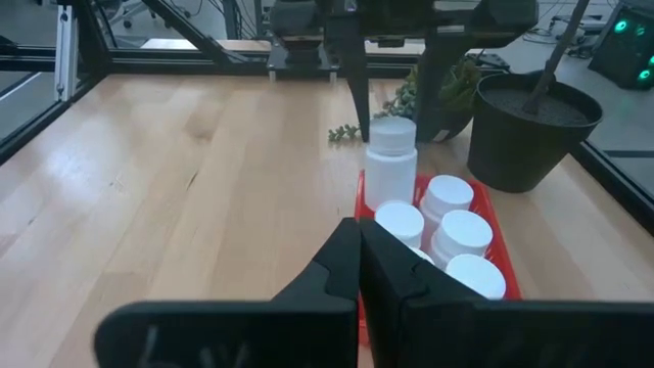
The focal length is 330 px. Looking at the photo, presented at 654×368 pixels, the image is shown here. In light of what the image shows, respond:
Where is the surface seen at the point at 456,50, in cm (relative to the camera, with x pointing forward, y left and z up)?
(23.4, -9.2, 9.4)

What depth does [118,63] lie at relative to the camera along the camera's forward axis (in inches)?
22.88

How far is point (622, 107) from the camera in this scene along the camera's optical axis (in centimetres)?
241.3

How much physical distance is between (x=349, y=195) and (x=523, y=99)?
0.223 m

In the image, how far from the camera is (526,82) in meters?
0.388

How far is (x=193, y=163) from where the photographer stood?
1.315ft

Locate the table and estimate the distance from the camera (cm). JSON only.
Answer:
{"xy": [307, 220], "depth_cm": 33.5}

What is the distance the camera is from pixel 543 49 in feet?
10.720

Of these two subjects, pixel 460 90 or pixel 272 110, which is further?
pixel 272 110

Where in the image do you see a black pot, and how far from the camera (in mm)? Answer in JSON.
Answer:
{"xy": [531, 134], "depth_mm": 317}

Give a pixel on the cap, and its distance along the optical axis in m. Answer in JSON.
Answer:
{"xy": [390, 131], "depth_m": 0.244}

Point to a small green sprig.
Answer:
[353, 134]

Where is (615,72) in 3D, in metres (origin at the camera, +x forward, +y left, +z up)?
(2.741, -2.413, 0.928)

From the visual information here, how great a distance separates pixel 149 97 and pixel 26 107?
6.77 inches

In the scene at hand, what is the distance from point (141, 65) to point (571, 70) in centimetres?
354.2

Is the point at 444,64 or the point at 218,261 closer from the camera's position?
the point at 444,64

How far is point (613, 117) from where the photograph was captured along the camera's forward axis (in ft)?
7.566

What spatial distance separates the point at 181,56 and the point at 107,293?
0.471 m

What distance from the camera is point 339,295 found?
0.060 metres

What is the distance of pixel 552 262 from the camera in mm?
304

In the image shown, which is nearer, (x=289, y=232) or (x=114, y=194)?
(x=289, y=232)
